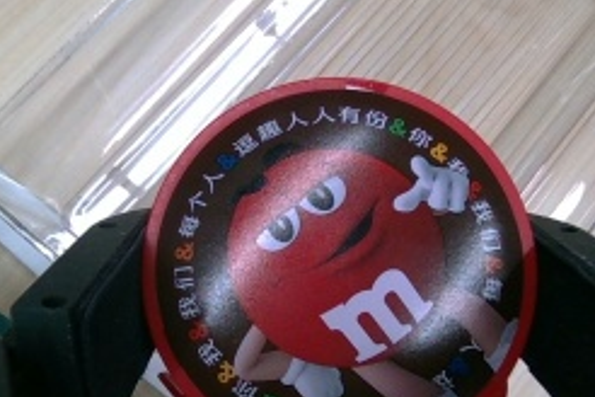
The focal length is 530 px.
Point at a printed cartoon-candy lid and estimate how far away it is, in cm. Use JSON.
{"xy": [342, 265], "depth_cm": 7.4}
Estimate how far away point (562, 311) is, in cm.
8.2
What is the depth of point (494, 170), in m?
0.08
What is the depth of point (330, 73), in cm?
24.6
